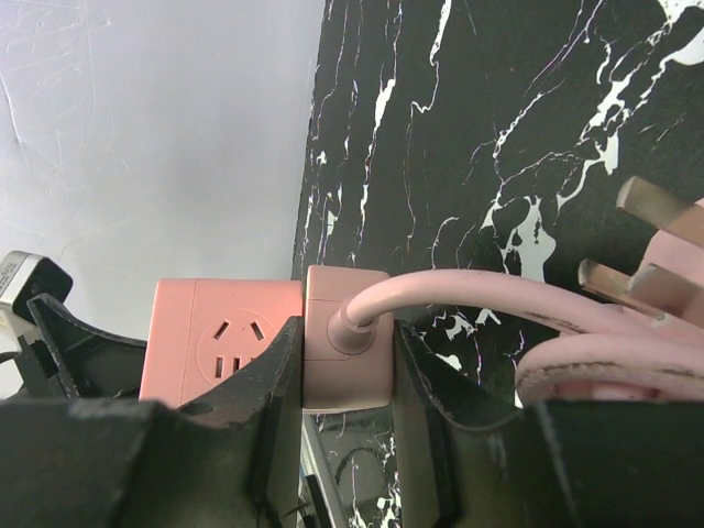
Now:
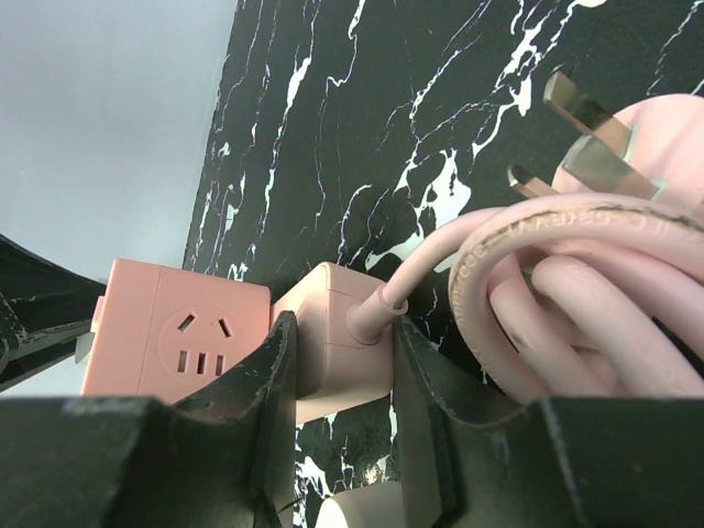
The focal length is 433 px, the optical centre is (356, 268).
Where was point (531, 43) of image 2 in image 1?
[619, 97]
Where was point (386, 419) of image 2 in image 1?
hidden
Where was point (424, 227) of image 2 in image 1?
[510, 269]
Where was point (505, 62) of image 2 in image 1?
[590, 113]
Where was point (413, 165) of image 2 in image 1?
[497, 206]
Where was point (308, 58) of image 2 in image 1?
[392, 80]
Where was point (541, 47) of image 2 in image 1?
[630, 103]
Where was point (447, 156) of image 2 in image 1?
[531, 203]
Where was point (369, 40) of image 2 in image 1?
[450, 69]
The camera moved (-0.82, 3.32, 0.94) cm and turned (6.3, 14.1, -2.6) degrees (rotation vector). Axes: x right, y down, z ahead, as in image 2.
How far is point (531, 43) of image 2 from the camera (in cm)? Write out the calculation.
Same point in image 1: (619, 97)
Lens distortion: small
Corrected for the turn = (619, 97) rotated by (-6.3, -14.1, 2.6) degrees = (489, 173)
Parallax in y = 173 - 43 = 130 px
Pixels from centre = 173 - 268 = -95 px
Depth = (focal length · move down - pixels from centre · move ahead) / parallax = (433 · 3.32 - (-95) · 0.94) / 130 = (1437.56 - (-89.3)) / 130 = 1526.86 / 130 = 11.7 cm
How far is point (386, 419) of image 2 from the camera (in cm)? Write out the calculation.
Same point in image 1: hidden, so can't triangulate
Estimated depth ≈ 16.5 cm
